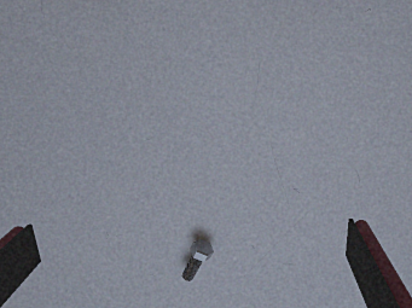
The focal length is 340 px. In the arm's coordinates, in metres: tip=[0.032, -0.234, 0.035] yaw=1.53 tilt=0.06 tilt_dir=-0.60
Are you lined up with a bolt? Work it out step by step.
Bolt: pixel (198, 255)
Going straight down, the gripper lands at: (226, 121)
Error right in the image ≈ -0.019 m
Error up in the image ≈ -0.081 m
Image right, in the arm's axes = (cos(yaw), sin(yaw)) = (cos(1.53), sin(1.53)) = (0.041, 0.999)
Image up, in the arm's axes = (-sin(yaw), cos(yaw)) = (-0.999, 0.041)
Move = error right × image right + error up × image up = -0.019 × (0.041, 0.999) + (-0.081) × (-0.999, 0.041) = (0.080, -0.022) m
Goal = tip + move = (0.032, -0.234) + (0.080, -0.022) = (0.112, -0.256) m
Distance to move = √(0.080² + (-0.022)²) = 0.083 m
Lined up (within 0.02 m)? 0.083 ≥ 0.02, so no
